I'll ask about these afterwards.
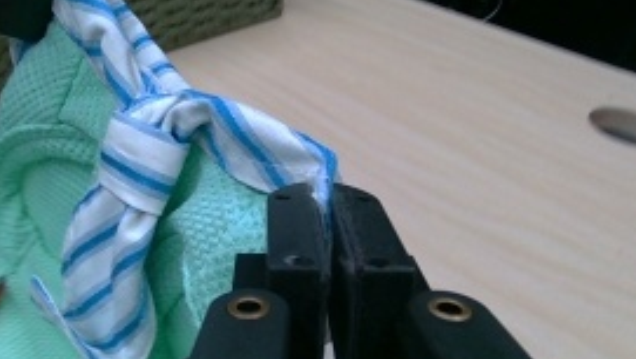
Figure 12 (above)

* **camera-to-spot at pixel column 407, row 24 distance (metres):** 0.474
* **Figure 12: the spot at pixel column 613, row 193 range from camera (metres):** 0.306
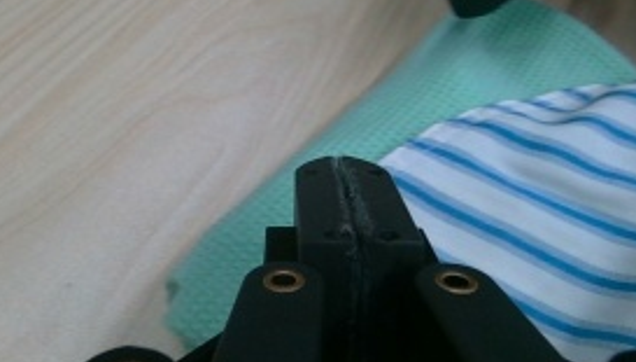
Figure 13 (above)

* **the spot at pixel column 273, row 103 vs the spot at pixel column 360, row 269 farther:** spot at pixel column 273, row 103
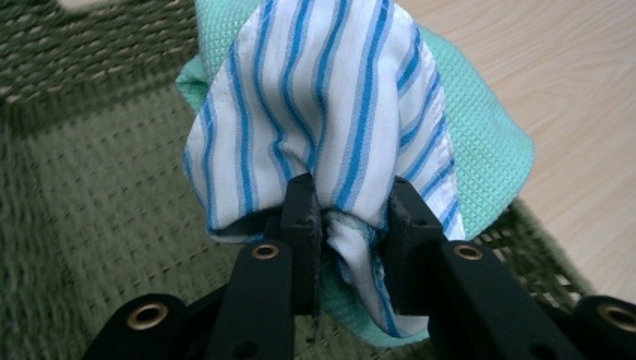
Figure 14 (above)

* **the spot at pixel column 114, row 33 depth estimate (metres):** 0.268
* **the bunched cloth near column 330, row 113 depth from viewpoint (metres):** 0.084
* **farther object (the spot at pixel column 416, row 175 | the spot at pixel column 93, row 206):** spot at pixel column 93, row 206
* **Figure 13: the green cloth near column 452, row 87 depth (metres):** 0.167
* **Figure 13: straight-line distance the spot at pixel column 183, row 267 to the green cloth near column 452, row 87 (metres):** 0.102
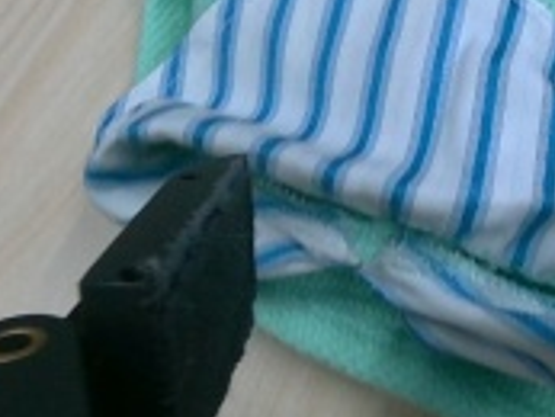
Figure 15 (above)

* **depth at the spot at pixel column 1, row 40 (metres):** 0.206
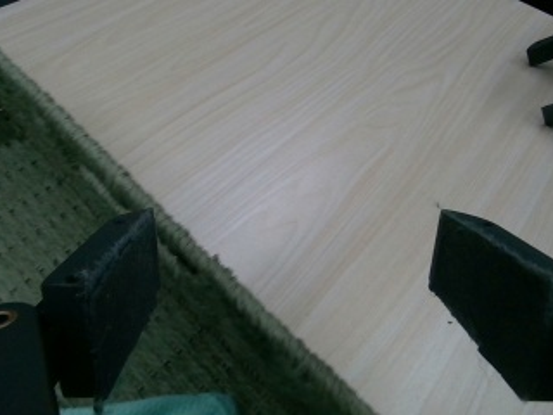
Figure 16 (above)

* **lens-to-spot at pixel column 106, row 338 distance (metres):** 0.069
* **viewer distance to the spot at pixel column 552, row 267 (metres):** 0.070
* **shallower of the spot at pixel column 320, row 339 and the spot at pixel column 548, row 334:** spot at pixel column 548, row 334
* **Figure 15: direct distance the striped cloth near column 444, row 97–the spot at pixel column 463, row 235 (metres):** 0.030
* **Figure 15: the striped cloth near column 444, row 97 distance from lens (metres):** 0.142
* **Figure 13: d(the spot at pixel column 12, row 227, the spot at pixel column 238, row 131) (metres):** 0.073
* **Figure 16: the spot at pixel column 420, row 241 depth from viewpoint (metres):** 0.277
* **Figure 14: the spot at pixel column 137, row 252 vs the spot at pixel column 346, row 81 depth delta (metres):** 0.160
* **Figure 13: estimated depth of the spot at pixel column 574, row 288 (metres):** 0.136
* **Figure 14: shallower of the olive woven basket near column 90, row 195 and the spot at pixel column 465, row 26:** olive woven basket near column 90, row 195
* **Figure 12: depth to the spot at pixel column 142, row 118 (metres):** 0.102
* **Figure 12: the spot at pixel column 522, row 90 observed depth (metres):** 0.393
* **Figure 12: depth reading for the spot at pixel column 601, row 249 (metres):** 0.269
